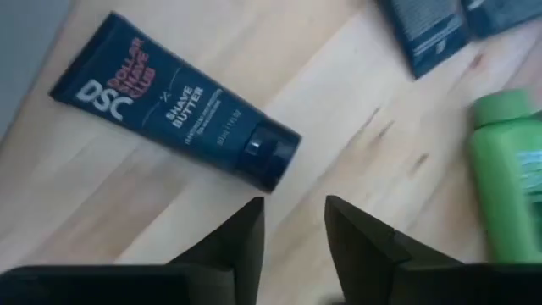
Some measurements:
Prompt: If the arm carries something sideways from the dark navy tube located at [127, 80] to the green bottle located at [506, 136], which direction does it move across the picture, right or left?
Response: right

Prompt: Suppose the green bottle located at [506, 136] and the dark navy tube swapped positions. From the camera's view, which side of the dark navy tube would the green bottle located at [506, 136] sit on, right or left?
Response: left

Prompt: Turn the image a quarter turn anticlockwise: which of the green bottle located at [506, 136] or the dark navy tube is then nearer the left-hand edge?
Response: the dark navy tube

